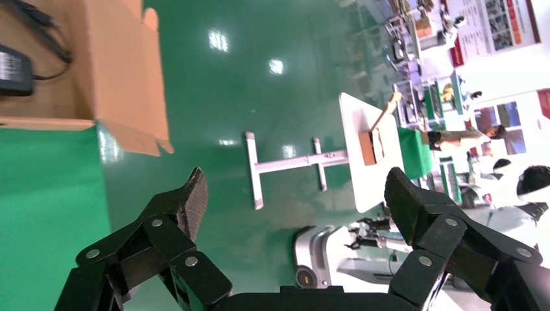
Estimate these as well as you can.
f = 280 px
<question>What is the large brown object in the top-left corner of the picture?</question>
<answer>An open cardboard box</answer>
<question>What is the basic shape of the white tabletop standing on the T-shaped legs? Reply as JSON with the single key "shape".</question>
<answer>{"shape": "rectangle"}</answer>
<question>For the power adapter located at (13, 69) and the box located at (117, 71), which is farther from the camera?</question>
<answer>box</answer>
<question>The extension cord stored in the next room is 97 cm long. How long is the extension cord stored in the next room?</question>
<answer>The extension cord is 97 cm long.</answer>
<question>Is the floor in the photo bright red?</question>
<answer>No, it is green.</answer>
